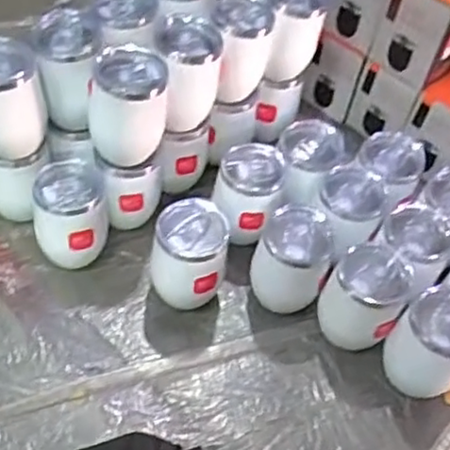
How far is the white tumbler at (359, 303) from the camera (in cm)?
73.2
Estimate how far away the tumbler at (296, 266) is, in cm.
75.3
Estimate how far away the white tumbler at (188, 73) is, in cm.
77.9
